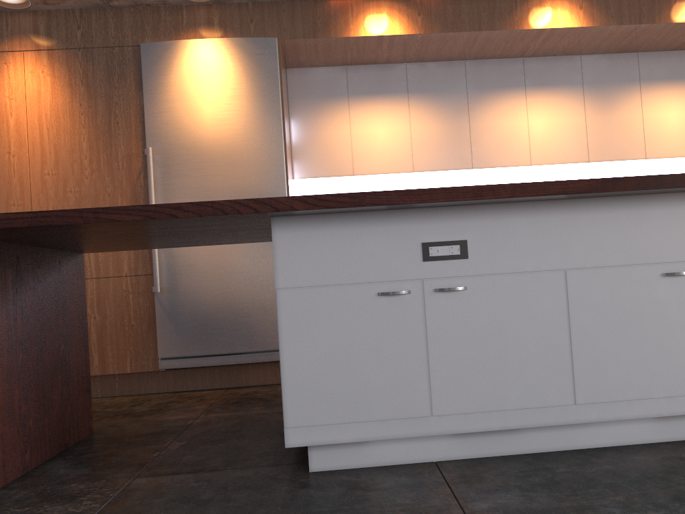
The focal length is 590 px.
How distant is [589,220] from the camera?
2.14 metres

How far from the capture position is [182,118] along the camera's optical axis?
13.4 feet

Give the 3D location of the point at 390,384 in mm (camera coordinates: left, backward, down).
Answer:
(-82, -2077, 401)

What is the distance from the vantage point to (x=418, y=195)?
1983 mm

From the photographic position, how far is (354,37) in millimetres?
4269

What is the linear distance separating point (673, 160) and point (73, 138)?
4820 millimetres

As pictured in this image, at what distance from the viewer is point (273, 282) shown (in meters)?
4.11

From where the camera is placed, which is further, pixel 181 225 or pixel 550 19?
pixel 550 19

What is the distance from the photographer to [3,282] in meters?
2.27

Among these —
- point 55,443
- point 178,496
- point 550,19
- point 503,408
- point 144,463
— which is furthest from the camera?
point 550,19

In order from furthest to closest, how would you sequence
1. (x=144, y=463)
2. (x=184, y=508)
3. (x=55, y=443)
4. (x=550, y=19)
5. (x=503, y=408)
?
(x=550, y=19), (x=55, y=443), (x=144, y=463), (x=503, y=408), (x=184, y=508)

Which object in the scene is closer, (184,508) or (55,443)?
(184,508)

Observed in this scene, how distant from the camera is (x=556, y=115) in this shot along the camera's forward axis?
4875 mm

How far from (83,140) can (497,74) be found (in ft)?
10.5

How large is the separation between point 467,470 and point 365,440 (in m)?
0.36

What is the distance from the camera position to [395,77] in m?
4.81

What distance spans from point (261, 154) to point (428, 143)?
4.67 feet

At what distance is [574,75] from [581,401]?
141 inches

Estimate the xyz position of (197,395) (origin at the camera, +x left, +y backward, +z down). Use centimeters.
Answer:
(113, -391, 83)

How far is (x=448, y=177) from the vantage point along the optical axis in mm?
5048

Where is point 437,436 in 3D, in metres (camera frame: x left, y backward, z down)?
(-0.25, -2.14, 0.60)

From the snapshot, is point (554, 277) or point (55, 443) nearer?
point (554, 277)

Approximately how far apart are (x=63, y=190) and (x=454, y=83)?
3.06 m
